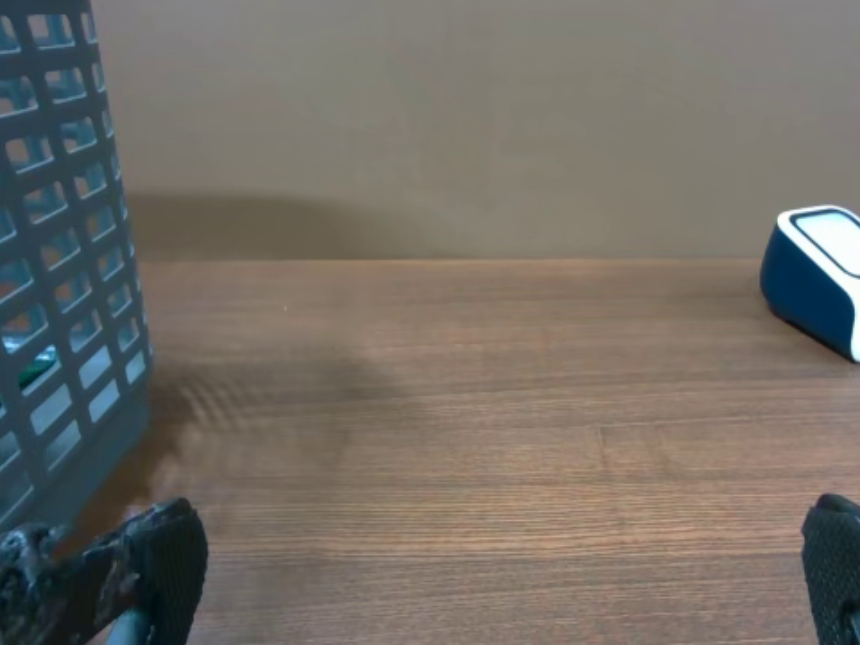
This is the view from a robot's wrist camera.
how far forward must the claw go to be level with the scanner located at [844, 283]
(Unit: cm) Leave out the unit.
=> 33.4
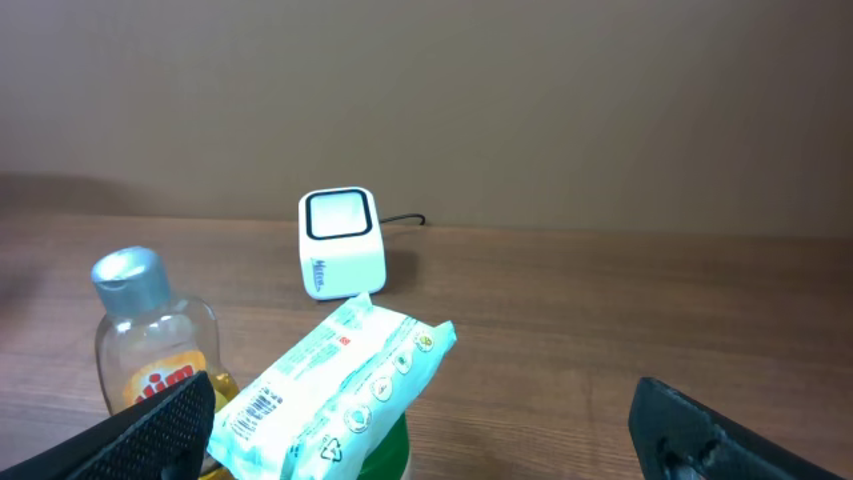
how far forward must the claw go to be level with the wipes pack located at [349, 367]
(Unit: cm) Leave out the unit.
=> 9.5
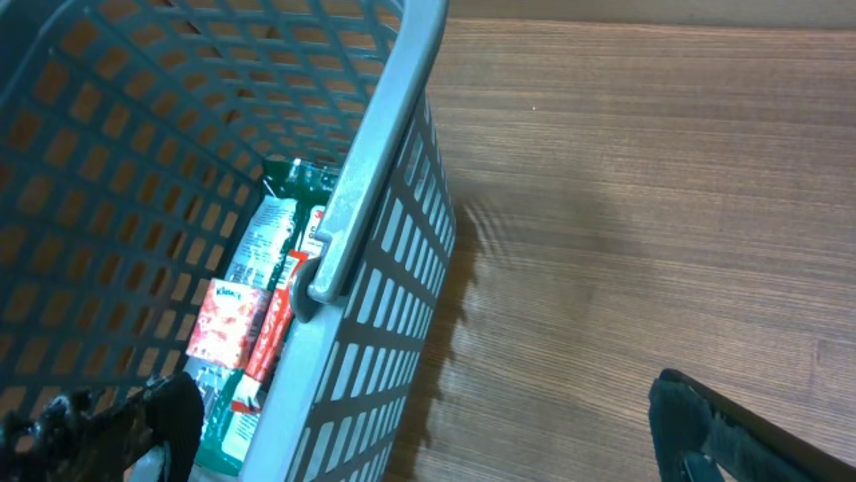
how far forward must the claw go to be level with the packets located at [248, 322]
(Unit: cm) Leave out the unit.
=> 24.5
